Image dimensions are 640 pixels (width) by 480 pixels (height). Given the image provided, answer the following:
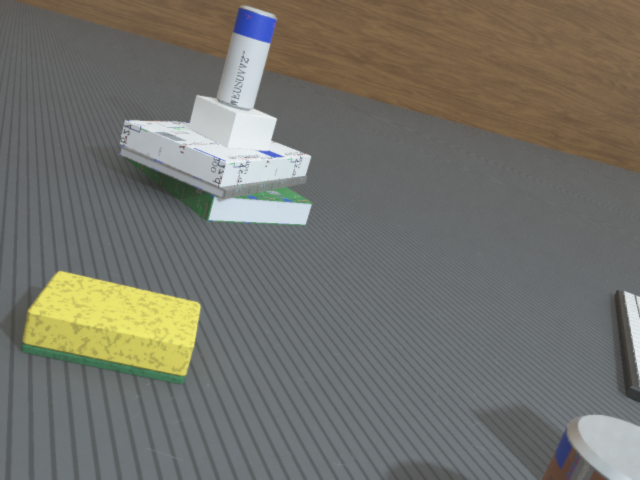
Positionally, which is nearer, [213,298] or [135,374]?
[135,374]

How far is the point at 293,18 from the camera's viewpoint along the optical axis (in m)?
3.50

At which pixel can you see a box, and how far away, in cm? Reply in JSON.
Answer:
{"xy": [211, 154], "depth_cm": 82.0}

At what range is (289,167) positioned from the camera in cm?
96.6

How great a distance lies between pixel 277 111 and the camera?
2046 millimetres

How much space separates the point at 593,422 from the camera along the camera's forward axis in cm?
34.4

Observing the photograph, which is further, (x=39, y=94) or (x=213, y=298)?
(x=39, y=94)

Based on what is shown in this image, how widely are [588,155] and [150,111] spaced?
400.8cm

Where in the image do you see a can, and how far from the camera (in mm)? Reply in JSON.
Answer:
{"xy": [246, 58], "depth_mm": 883}

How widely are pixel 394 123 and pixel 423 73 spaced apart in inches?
48.62

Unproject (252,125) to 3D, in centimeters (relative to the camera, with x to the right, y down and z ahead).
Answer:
(-9.3, -15.8, 90.4)

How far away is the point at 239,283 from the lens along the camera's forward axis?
26.29 inches

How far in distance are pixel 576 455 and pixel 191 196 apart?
0.63 metres

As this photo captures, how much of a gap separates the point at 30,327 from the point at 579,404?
0.50 m

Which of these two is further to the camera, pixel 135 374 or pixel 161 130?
pixel 161 130

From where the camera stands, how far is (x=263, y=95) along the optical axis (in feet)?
7.71

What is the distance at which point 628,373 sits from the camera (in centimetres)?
72.1

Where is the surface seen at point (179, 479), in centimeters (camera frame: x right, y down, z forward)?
(-8.0, 13.7, 37.4)

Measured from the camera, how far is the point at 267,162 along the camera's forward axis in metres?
0.90
